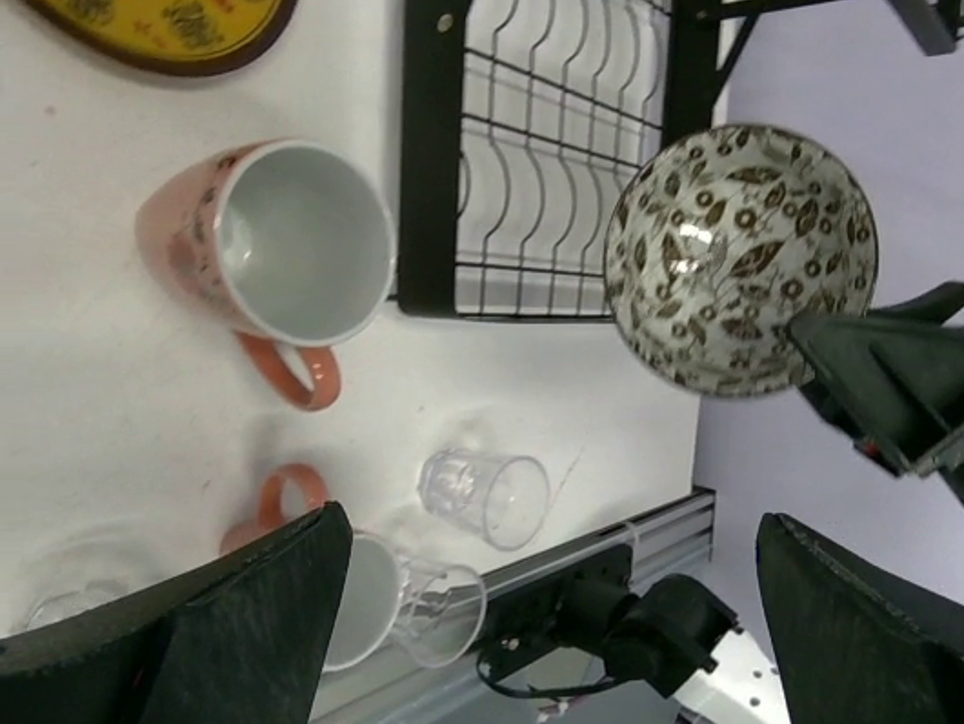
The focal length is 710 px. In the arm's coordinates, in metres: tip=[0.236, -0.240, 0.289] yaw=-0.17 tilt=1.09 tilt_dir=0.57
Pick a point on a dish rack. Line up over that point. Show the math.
Dish rack: pixel (539, 99)
Going straight down, the gripper lands at: (48, 389)
Offset right in the picture ≈ 0.312 m
Offset up in the picture ≈ 0.169 m
Picture right, in the arm's axes = (cos(yaw), sin(yaw)) = (cos(-0.17), sin(-0.17)) = (0.986, -0.169)
Picture up, in the arm's axes = (-sin(yaw), cos(yaw)) = (0.169, 0.986)
Move = offset right · picture right + offset up · picture up = 0.312 · (0.986, -0.169) + 0.169 · (0.169, 0.986) = (0.336, 0.114) m
New position = tip + move = (0.236, -0.240) + (0.336, 0.114) = (0.572, -0.126) m
Length of the move = √(0.336² + 0.114²) = 0.355 m
Lined up already (within 0.02 m)? 0.355 ≥ 0.02, so no
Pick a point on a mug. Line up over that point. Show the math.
Mug: pixel (268, 233)
Going straight down, the gripper lands at: (48, 389)
Offset right in the picture ≈ 0.099 m
Offset up in the picture ≈ 0.069 m
Picture right, in the arm's axes = (cos(yaw), sin(yaw)) = (cos(-0.17), sin(-0.17)) = (0.986, -0.169)
Picture up, in the arm's axes = (-sin(yaw), cos(yaw)) = (0.169, 0.986)
Move = offset right · picture right + offset up · picture up = 0.099 · (0.986, -0.169) + 0.069 · (0.169, 0.986) = (0.109, 0.051) m
New position = tip + move = (0.236, -0.240) + (0.109, 0.051) = (0.345, -0.189) m
Length of the move = √(0.109² + 0.051²) = 0.120 m
Lined up already (within 0.02 m)? 0.120 ≥ 0.02, so no
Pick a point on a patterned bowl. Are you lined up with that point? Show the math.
Patterned bowl: pixel (746, 230)
Going straight down, the gripper lands at: (48, 389)
Offset right in the picture ≈ 0.201 m
Offset up in the picture ≈ 0.070 m
Picture right, in the arm's axes = (cos(yaw), sin(yaw)) = (cos(-0.17), sin(-0.17)) = (0.986, -0.169)
Picture up, in the arm's axes = (-sin(yaw), cos(yaw)) = (0.169, 0.986)
Move = offset right · picture right + offset up · picture up = 0.201 · (0.986, -0.169) + 0.070 · (0.169, 0.986) = (0.210, 0.035) m
New position = tip + move = (0.236, -0.240) + (0.210, 0.035) = (0.446, -0.205) m
Length of the move = √(0.210² + 0.035²) = 0.213 m
Lined up (within 0.02 m)? 0.213 ≥ 0.02, so no
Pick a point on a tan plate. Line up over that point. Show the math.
Tan plate: pixel (168, 35)
Going straight down, the gripper lands at: (48, 389)
Offset right in the picture ≈ 0.063 m
Offset up in the picture ≈ 0.153 m
Picture right, in the arm's axes = (cos(yaw), sin(yaw)) = (cos(-0.17), sin(-0.17)) = (0.986, -0.169)
Picture up, in the arm's axes = (-sin(yaw), cos(yaw)) = (0.169, 0.986)
Move = offset right · picture right + offset up · picture up = 0.063 · (0.986, -0.169) + 0.153 · (0.169, 0.986) = (0.088, 0.140) m
New position = tip + move = (0.236, -0.240) + (0.088, 0.140) = (0.324, -0.100) m
Length of the move = √(0.088² + 0.140²) = 0.165 m
Lined up already (within 0.02 m)? 0.165 ≥ 0.02, so no
